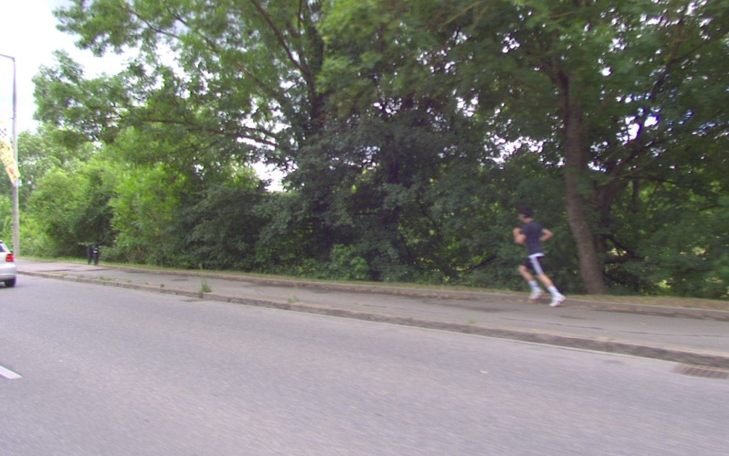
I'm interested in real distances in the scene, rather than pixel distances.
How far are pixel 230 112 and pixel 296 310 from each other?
330 inches

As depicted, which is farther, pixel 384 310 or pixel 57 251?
pixel 57 251

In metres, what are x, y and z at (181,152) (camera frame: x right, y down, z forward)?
(-6.37, -2.56, 20.07)

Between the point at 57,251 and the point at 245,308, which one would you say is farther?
the point at 57,251

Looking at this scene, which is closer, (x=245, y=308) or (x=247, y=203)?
(x=245, y=308)

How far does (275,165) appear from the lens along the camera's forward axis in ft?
56.9

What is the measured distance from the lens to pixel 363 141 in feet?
49.3

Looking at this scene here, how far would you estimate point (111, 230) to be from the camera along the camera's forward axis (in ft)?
86.6

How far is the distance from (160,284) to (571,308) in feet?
33.0

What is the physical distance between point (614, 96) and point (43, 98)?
14886 millimetres

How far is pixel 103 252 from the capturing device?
2534cm

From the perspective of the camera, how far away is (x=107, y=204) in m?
26.1

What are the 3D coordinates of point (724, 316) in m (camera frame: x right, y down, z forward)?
(5.02, 1.20, 7.83)

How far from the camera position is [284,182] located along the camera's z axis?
59.0 feet

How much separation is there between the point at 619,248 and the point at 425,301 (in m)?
4.25

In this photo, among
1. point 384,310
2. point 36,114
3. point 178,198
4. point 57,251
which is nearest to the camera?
point 384,310

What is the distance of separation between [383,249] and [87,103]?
30.7 feet

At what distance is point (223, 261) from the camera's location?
19.3 metres

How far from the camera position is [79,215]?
1037 inches

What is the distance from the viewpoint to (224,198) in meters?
17.1

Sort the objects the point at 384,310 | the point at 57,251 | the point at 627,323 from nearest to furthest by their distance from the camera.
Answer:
the point at 627,323, the point at 384,310, the point at 57,251

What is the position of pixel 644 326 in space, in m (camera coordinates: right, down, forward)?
(3.65, 1.24, 7.34)

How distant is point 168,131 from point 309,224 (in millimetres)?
5013
